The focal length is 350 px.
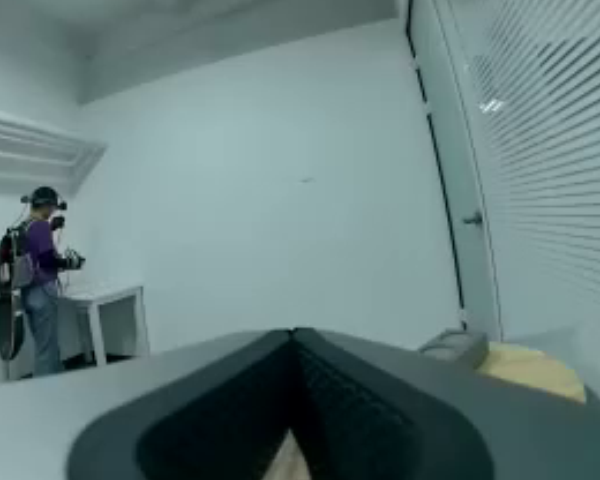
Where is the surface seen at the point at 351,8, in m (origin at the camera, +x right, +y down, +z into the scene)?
(0.392, -1.656, 2.140)

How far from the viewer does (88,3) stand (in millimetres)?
2364

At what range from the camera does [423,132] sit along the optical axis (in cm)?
213.9

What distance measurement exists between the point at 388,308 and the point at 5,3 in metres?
3.936

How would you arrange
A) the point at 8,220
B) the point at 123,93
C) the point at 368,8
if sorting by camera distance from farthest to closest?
the point at 123,93, the point at 8,220, the point at 368,8

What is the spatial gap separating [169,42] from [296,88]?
129.2cm

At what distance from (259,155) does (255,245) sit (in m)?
0.662

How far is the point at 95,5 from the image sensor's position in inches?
95.28

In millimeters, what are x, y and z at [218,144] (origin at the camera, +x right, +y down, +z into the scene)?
(-631, -719, 2546)

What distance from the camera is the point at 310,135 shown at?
2.350 metres

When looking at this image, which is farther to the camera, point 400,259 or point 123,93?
point 123,93

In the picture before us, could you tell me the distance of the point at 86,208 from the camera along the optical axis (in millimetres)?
3006

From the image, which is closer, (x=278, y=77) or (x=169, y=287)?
(x=278, y=77)

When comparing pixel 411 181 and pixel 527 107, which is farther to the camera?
pixel 411 181

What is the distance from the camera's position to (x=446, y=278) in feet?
7.354

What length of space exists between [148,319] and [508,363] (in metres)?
2.812

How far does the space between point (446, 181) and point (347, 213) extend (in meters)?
0.686

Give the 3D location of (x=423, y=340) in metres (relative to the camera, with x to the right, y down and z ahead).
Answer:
(0.829, 0.699, 2.340)

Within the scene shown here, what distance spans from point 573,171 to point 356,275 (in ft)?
5.946

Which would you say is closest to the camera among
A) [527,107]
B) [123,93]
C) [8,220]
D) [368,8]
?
[527,107]

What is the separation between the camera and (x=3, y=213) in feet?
7.753

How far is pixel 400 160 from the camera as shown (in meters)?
2.211

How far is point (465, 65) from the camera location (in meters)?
1.136
